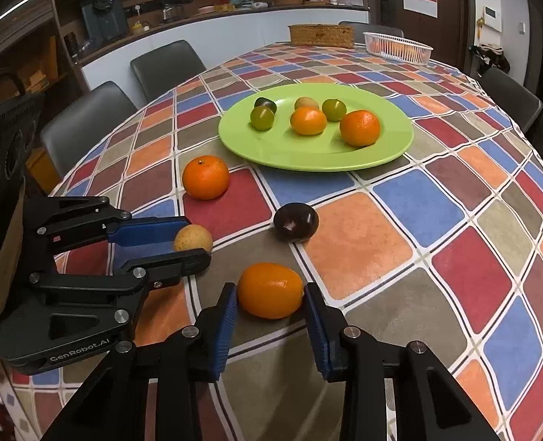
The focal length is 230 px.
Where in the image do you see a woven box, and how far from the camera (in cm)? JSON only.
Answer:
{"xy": [321, 35], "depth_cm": 65.6}

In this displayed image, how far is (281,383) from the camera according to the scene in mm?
98

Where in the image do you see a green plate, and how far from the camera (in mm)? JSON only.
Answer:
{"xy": [379, 157], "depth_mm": 170}

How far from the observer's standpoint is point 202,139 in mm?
266

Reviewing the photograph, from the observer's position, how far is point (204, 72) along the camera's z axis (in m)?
0.561

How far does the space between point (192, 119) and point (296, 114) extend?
0.184m

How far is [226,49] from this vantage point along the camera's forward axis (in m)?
1.199

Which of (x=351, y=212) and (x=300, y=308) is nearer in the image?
(x=300, y=308)

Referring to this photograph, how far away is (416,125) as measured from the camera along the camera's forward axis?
24.1 centimetres

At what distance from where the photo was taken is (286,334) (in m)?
0.116

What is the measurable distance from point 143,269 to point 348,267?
119mm

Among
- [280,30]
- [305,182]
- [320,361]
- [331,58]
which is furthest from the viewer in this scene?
[280,30]

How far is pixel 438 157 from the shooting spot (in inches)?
7.71

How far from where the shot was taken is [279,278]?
10.8cm

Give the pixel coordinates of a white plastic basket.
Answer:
[397,48]

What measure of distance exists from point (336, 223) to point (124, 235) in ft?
0.476

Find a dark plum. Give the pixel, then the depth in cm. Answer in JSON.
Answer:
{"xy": [296, 221], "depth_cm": 14.0}

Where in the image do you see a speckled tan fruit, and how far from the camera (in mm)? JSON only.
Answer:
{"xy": [193, 239], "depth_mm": 140}

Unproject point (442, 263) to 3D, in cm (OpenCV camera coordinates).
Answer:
(12.0, 2.9, 12.6)

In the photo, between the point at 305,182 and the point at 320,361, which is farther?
the point at 305,182

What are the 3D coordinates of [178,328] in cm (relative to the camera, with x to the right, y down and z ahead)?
(-5.8, 6.7, 12.3)

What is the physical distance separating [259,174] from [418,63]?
0.759m
